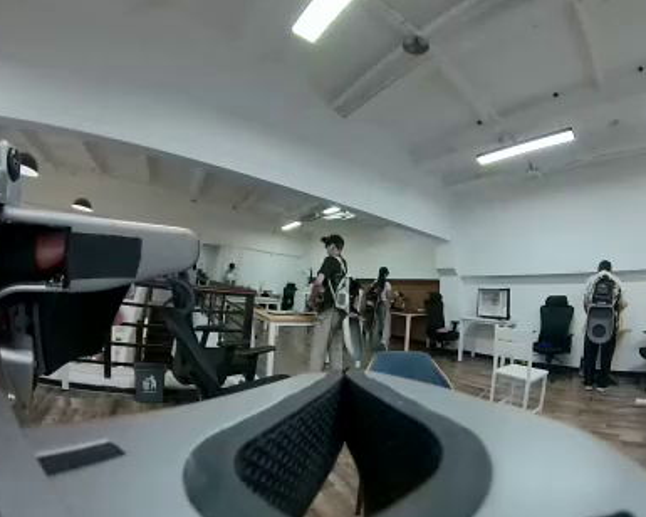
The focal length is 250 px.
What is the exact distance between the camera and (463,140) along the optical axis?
2.521 metres

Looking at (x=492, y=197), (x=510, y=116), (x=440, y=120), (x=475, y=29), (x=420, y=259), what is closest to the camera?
(x=475, y=29)

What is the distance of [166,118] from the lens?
5.118 feet

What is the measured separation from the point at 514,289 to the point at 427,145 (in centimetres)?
221.2

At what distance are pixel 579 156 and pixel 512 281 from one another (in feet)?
5.819

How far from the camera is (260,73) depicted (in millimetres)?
1925

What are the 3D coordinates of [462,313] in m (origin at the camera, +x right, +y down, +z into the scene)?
(2.019, 0.818, 3.326)

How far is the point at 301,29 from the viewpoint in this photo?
1.108 meters

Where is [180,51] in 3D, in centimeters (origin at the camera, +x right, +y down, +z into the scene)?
(-118.3, -161.9, 155.8)

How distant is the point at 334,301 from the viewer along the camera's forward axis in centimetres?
208.4

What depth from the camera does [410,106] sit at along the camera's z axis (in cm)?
223.3

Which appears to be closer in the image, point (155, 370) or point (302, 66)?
point (155, 370)

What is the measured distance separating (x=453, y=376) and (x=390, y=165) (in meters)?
2.484

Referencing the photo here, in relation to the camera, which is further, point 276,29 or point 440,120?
point 440,120

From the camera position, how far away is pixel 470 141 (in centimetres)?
251.2

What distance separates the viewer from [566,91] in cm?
139.7

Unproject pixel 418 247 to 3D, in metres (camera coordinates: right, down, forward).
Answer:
(1.624, -0.180, 4.098)

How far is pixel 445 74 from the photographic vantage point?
1.654m

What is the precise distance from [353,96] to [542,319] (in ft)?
10.799

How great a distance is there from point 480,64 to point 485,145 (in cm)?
117.1

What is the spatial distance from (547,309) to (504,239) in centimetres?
107.0

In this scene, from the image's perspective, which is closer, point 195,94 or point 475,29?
point 475,29

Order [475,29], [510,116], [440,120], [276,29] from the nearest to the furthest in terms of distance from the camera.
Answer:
1. [475,29]
2. [276,29]
3. [510,116]
4. [440,120]
